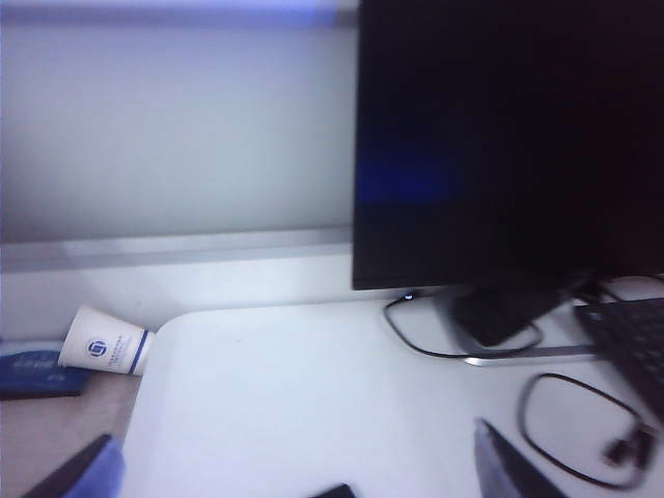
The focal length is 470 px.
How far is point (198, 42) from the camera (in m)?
0.490
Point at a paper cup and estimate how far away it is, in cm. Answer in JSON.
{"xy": [105, 342], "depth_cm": 56.3}
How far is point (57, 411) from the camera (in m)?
0.555
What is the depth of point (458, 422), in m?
0.481
